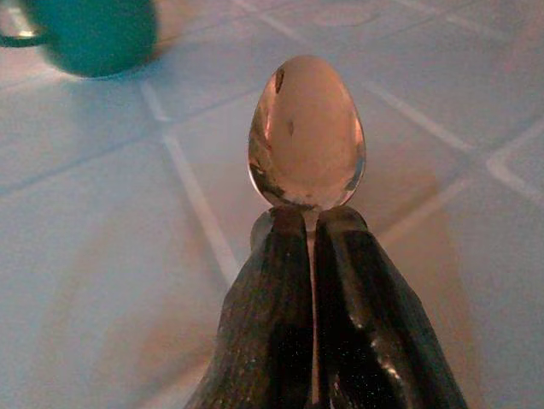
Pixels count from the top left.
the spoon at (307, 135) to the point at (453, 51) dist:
6.0 in
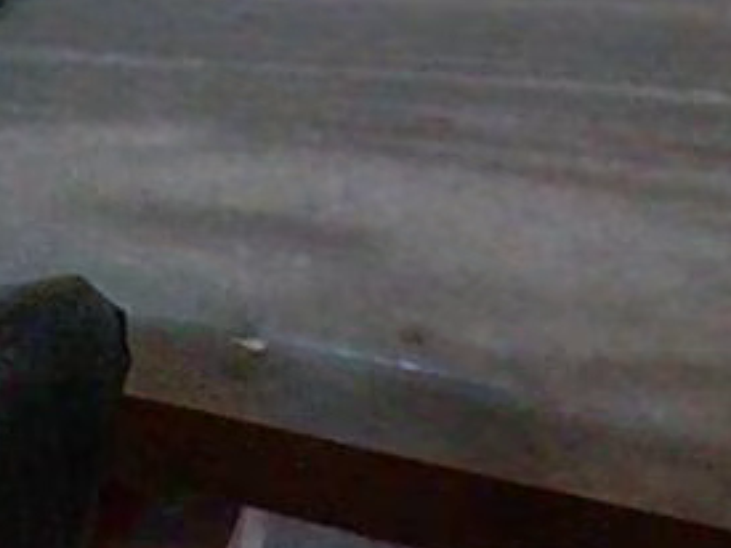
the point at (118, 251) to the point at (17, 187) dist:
0.7 in
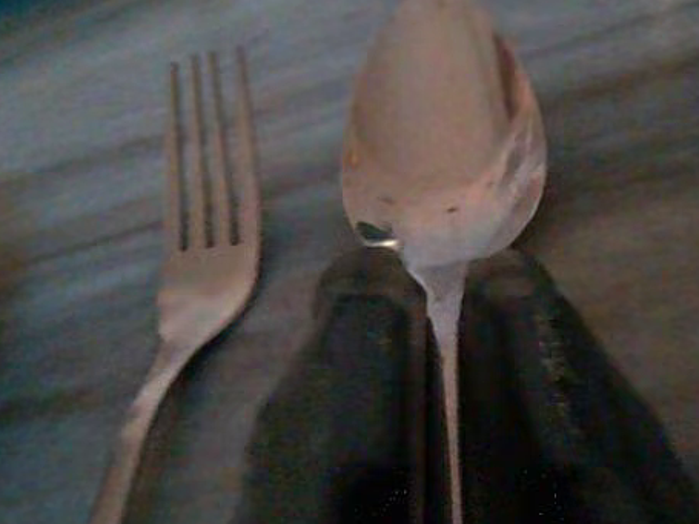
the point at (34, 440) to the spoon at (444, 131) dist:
3.7 in
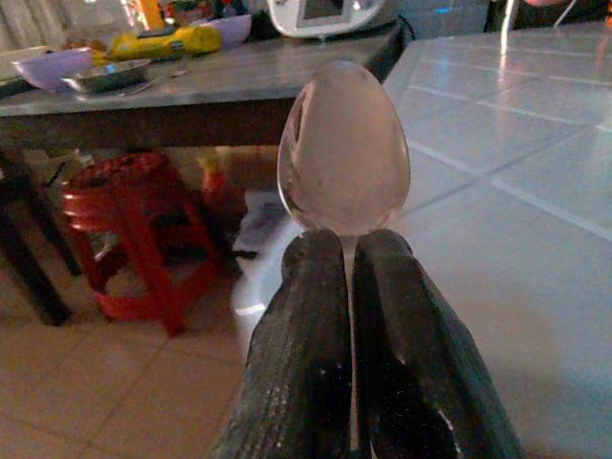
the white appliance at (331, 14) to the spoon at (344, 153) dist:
32.1 in
